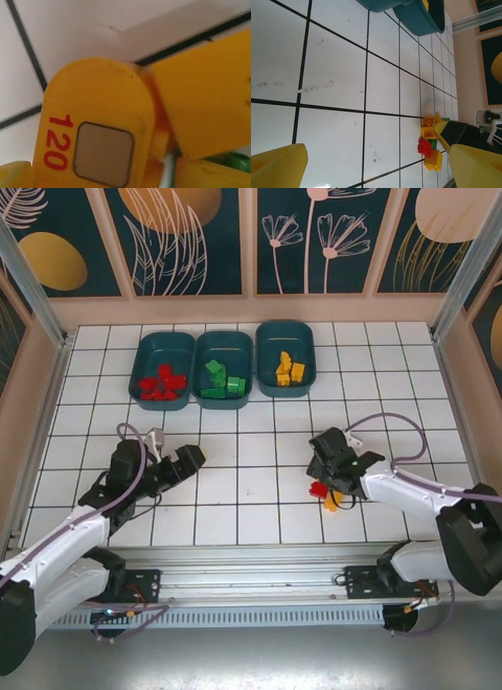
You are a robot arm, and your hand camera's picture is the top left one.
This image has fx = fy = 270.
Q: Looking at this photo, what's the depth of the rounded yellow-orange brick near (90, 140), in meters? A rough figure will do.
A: 0.09
